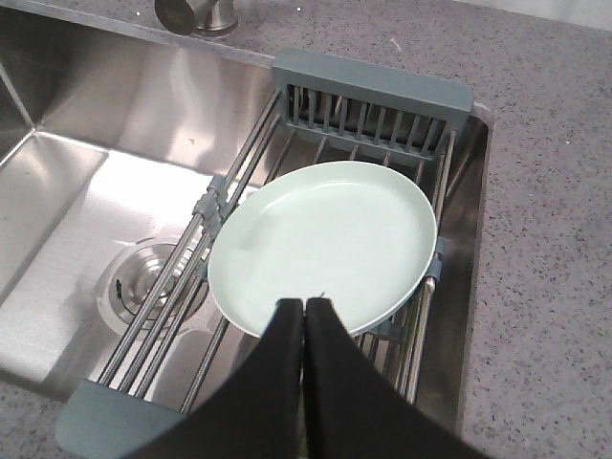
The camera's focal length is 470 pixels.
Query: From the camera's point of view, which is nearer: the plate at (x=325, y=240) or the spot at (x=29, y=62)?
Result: the plate at (x=325, y=240)
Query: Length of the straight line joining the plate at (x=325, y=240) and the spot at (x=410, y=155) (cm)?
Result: roughly 15.2 cm
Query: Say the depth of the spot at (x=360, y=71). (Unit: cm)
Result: roughly 45.4 cm
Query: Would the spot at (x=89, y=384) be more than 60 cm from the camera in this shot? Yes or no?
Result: no
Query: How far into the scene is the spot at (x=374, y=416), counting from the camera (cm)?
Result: roughly 6.8 cm
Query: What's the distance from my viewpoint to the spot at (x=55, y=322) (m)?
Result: roughly 0.509 m
